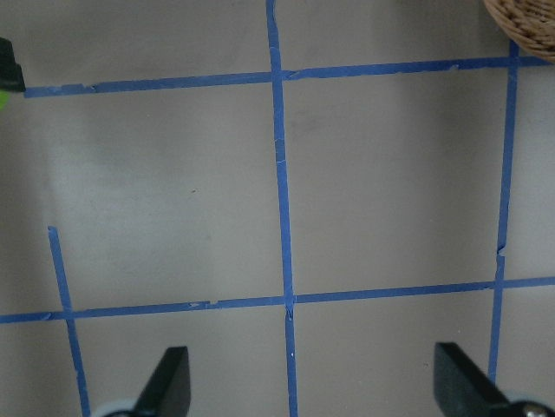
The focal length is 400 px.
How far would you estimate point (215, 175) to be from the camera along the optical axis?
0.419 m

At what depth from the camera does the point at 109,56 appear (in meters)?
0.390

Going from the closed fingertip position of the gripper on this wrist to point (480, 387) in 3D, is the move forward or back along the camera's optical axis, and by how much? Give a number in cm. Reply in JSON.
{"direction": "back", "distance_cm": 4.7}

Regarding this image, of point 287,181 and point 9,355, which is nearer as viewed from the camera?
point 287,181

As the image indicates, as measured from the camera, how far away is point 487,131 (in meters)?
0.416

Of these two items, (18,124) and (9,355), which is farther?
(9,355)

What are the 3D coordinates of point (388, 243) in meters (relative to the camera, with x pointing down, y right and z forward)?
(0.038, 0.120, 0.441)

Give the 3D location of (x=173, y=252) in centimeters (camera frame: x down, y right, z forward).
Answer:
(4.7, -11.5, 43.6)

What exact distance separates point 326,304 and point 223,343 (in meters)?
0.127

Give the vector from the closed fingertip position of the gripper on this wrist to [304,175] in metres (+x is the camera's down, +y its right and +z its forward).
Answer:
(-0.092, 0.015, 0.261)

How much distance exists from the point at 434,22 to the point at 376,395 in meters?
0.418

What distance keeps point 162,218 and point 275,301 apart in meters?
0.153

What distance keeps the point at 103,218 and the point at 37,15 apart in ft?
0.668

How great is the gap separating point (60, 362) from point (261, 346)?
0.763 ft

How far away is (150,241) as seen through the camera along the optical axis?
1.419 ft

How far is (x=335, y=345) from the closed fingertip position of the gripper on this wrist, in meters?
0.328

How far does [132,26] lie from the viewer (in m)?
0.384

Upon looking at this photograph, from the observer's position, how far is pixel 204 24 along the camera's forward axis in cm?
38.5

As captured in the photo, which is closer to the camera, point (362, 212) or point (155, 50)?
point (155, 50)

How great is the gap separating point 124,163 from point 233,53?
15.6 cm

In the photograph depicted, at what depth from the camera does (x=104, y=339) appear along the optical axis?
1.502 ft

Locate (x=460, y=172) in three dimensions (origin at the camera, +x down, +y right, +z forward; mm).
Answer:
(-38, 191, 425)

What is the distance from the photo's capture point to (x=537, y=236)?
44.5 cm

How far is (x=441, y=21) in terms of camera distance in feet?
1.281

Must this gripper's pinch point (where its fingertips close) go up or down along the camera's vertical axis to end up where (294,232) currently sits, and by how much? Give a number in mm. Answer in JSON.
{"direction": "up", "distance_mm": 32}
